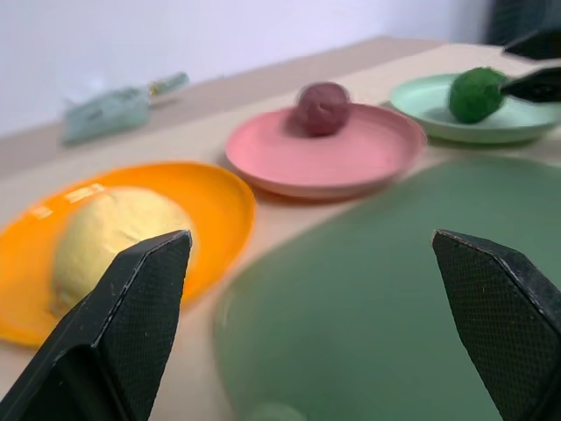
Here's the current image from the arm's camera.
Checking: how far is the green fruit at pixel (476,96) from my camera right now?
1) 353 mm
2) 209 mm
1
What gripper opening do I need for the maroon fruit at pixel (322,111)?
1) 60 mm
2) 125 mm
1
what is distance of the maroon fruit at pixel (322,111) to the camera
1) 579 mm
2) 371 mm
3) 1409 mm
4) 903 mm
2
